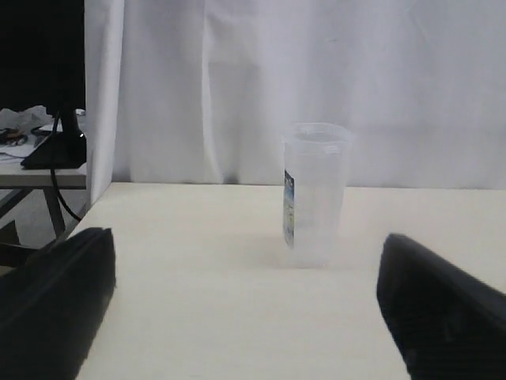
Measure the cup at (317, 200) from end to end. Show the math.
True size ≈ 17.9 cm
Edge pixels: (317, 267), (318, 123)
Size in pixels = √((318 − 317)² + (267 − 123)²) = 144 px
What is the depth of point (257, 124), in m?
0.658
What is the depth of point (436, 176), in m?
0.705
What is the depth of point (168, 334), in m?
0.383
